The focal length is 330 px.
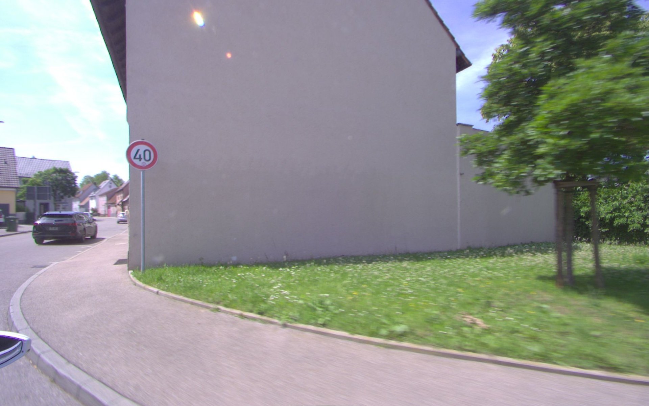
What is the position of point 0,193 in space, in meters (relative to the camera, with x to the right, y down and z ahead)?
(-34.88, -1.63, 35.65)

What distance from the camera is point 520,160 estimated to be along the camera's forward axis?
4.86 meters

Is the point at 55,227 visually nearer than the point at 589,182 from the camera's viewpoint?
No

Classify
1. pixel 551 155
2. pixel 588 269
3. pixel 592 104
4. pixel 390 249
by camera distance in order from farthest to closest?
pixel 390 249 > pixel 588 269 > pixel 551 155 > pixel 592 104

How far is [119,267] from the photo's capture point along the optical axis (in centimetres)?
805

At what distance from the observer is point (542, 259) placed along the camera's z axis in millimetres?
8214

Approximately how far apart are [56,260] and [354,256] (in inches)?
356

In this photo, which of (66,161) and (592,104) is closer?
(592,104)

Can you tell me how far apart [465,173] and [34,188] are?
46.4m

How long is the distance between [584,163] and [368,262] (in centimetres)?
473

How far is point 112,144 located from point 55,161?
6745cm

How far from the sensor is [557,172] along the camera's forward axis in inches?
172

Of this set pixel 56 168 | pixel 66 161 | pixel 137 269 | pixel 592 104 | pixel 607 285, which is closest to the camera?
pixel 592 104

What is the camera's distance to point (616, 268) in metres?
6.67

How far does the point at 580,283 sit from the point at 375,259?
14.7 feet

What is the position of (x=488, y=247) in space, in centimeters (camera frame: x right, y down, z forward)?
(614, 136, 1241)

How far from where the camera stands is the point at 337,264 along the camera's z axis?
790 cm

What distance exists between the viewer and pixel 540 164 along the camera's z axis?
185 inches

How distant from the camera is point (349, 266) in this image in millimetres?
7368

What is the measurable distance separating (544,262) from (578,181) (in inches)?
126

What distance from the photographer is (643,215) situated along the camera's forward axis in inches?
534

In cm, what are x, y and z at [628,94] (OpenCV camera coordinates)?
(314, -115, 344)

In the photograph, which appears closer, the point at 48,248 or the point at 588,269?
the point at 588,269
